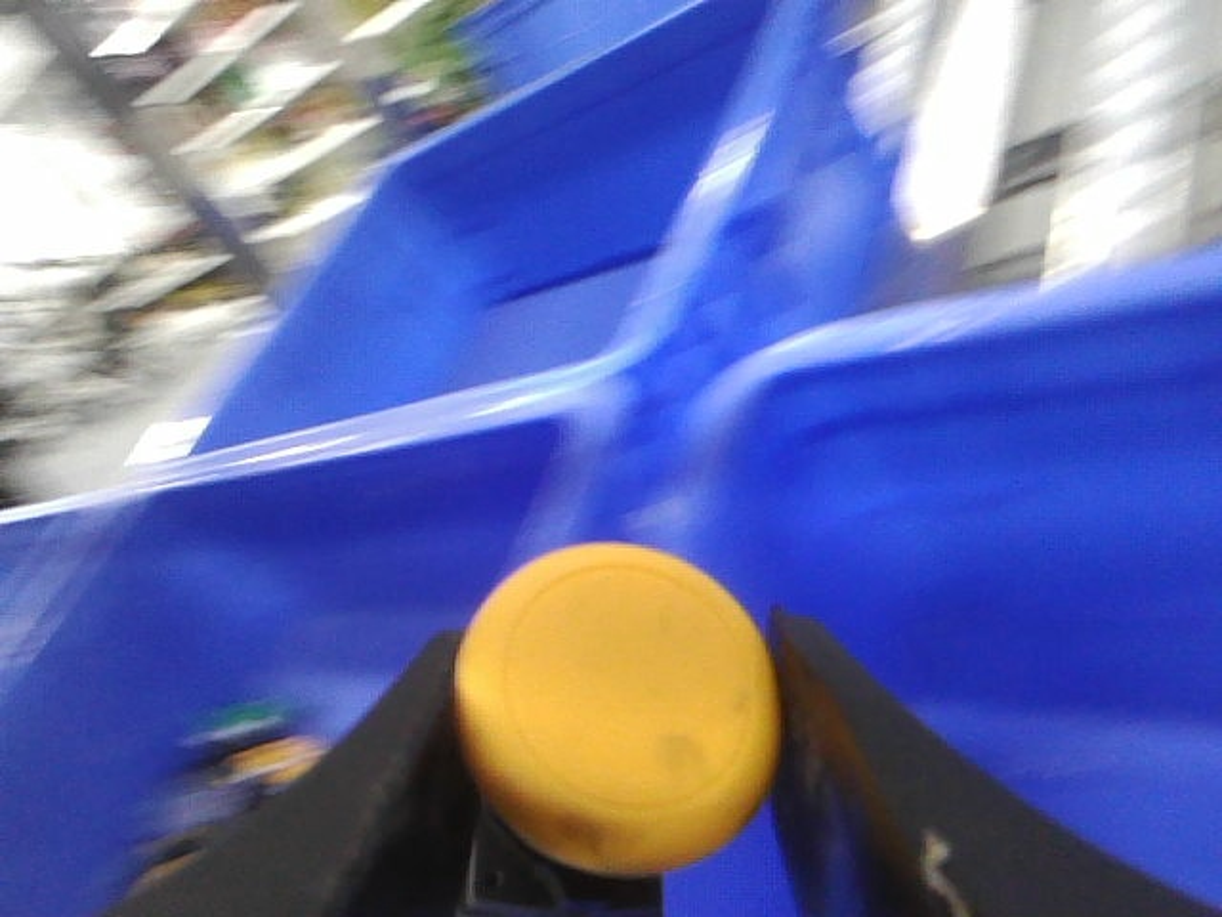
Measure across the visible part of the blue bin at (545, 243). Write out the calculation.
Actual size ≈ 46.8 cm
Edges: (220, 409), (851, 122)
Size in pixels = √((851 − 220)² + (409 − 122)²) = 693 px
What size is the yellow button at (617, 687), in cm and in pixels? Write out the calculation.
Actual size ≈ 3.5 cm
Edges: (617, 545), (617, 874)
Size in pixels = 874 − 545 = 329 px
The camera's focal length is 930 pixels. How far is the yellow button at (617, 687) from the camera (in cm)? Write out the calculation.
Distance = focal length × actual size ÷ size in pixels = 930 × 3.5 ÷ 329 = 9.9 cm
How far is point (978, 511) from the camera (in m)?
0.329
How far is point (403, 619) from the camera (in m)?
0.573
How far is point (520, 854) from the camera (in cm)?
10.4
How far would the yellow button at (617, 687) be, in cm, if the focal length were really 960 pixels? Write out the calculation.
Distance = focal length × actual size ÷ size in pixels = 960 × 3.5 ÷ 329 = 10.2 cm
